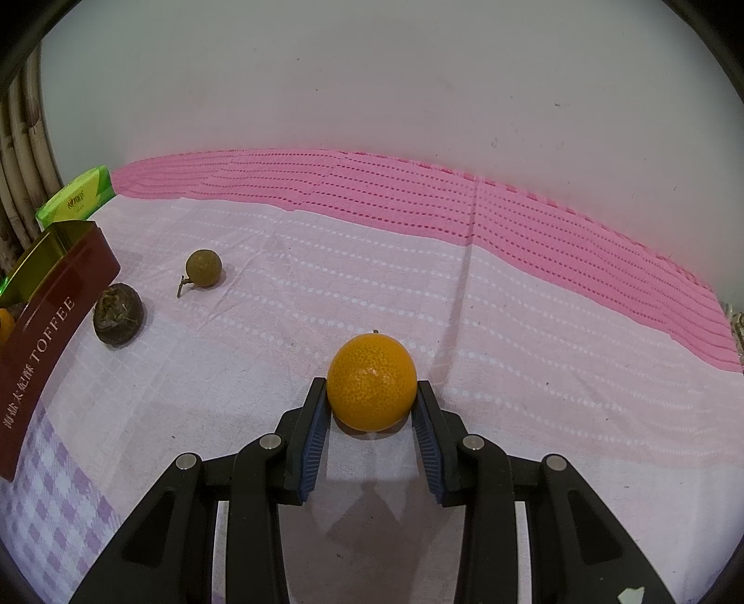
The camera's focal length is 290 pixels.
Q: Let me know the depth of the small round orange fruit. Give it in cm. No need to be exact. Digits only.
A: 10
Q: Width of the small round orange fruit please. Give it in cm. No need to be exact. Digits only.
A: 3
